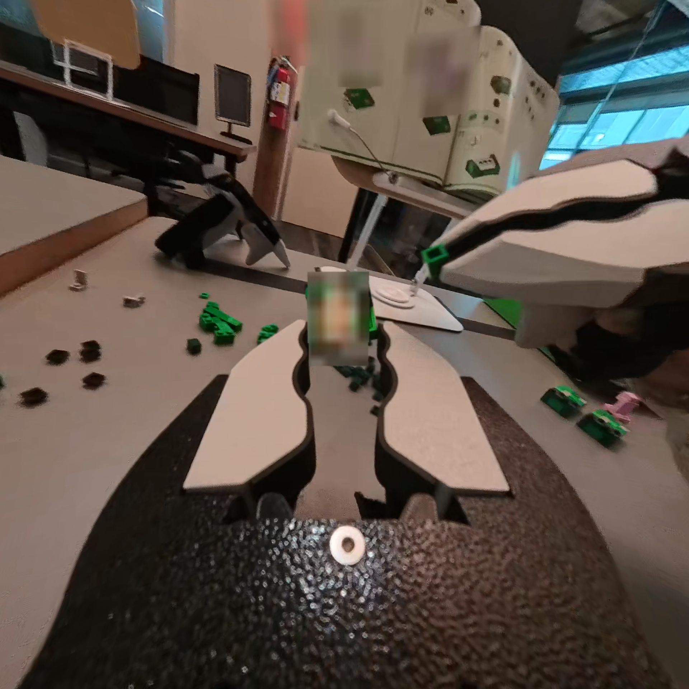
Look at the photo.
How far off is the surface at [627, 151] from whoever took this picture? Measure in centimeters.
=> 12.4cm.
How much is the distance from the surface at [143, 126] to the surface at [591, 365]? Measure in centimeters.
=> 179.8cm.
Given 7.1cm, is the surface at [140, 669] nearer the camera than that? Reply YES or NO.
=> YES.
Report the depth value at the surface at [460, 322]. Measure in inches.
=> 19.7in.
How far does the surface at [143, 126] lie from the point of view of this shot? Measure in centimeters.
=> 127.0cm.
